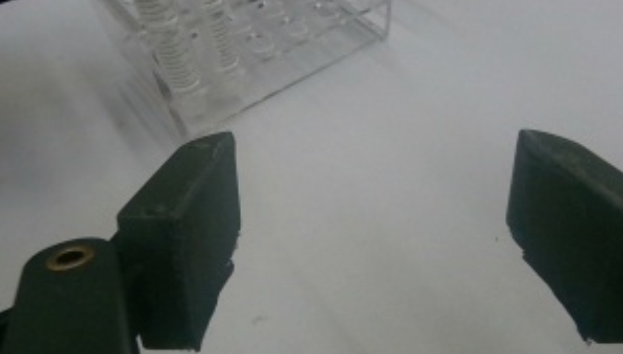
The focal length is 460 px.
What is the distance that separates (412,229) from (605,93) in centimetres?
15.5

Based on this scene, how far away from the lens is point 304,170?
23.9 centimetres

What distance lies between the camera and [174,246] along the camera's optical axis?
0.071m

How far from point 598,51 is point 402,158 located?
0.164 m

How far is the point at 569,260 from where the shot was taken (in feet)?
0.259

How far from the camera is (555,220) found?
0.269 feet

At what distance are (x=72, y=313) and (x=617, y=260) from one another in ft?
0.260

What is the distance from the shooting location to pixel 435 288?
194 mm

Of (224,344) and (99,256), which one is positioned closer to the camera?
(99,256)

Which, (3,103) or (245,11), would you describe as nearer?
(245,11)

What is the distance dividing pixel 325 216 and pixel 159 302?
0.493 ft

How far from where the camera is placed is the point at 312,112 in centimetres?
26.5

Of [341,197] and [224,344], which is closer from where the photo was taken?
[224,344]

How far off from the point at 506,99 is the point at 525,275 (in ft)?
0.373

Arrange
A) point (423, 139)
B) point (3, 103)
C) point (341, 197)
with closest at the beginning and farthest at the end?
point (341, 197)
point (423, 139)
point (3, 103)

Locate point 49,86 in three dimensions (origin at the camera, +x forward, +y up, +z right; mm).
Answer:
(296, 57, -165)

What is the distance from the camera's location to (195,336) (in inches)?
3.00

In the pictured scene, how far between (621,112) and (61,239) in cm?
30.6

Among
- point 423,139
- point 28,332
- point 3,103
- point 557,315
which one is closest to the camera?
point 28,332

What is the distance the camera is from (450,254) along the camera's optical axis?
0.666 ft

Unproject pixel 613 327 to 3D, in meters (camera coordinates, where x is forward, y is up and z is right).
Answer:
(0.073, -0.025, 0.051)

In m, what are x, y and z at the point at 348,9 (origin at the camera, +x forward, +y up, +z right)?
(0.279, 0.104, 0.023)

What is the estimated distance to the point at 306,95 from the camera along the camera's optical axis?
275 millimetres
